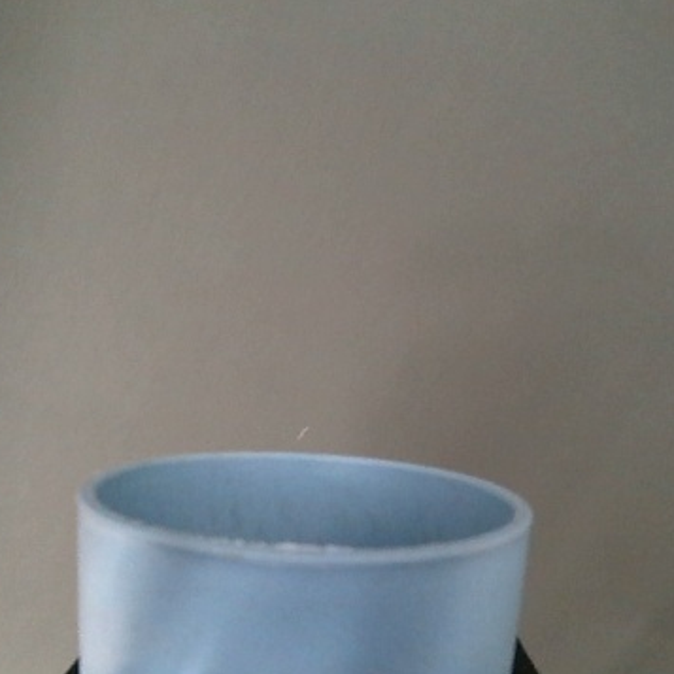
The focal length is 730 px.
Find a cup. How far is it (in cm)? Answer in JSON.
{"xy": [299, 620], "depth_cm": 9.8}
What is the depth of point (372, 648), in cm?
10.1
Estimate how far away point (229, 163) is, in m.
0.456
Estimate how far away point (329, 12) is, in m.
0.415
